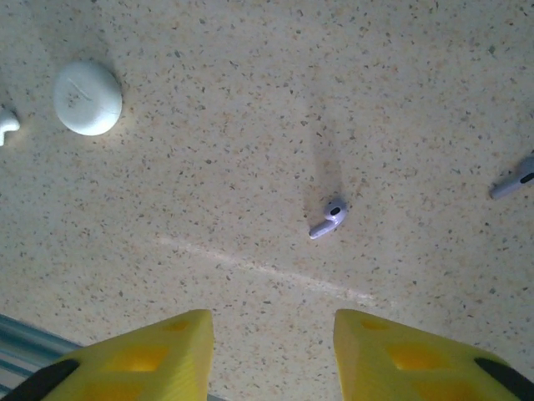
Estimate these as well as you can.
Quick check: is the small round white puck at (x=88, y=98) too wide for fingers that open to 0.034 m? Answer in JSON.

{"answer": true}

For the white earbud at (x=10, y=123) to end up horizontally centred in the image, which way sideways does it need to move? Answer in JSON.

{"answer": "right"}

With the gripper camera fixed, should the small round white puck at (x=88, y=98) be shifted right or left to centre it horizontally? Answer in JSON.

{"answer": "right"}

